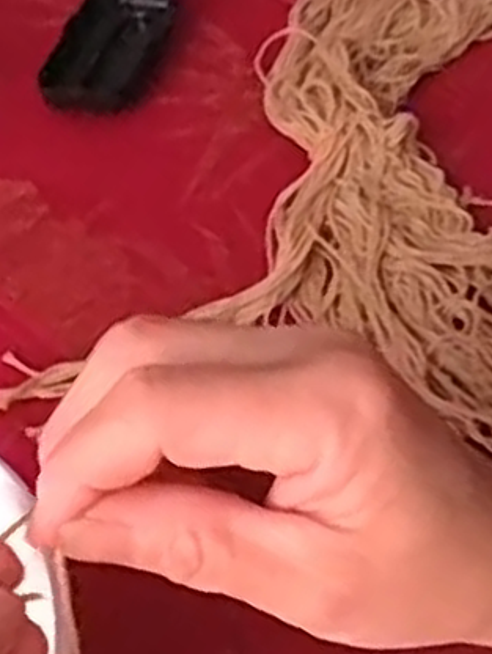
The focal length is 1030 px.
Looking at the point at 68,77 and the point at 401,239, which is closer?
the point at 401,239

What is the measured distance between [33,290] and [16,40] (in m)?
0.211

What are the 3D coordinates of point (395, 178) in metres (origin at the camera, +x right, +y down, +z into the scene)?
(0.074, -0.073, 0.507)

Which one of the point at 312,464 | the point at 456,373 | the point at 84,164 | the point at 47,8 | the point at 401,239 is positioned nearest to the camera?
the point at 312,464

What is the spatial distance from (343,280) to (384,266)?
0.020 m

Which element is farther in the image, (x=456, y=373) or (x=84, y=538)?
(x=456, y=373)

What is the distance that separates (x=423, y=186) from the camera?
20.00 inches

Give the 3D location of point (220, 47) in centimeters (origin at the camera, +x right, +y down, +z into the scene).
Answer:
(-1.4, -16.5, 62.2)

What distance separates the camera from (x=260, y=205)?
0.530 metres

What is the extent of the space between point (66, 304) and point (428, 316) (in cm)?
17.6

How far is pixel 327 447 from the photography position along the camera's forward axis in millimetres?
218

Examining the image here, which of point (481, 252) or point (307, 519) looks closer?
point (307, 519)

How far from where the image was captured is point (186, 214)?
1.746ft

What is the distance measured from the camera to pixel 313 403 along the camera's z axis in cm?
21.9

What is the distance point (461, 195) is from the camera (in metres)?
0.515

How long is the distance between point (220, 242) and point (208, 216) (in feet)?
0.060

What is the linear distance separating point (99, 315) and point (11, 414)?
2.67 inches

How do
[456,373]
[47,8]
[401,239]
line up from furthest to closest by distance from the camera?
1. [47,8]
2. [401,239]
3. [456,373]

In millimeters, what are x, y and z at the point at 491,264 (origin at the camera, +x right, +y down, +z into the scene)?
(114, -29, 475)

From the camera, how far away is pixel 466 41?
59.2cm

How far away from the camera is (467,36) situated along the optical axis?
58.9 cm

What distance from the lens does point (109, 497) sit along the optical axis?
0.223m

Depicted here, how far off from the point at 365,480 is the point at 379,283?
25.5cm
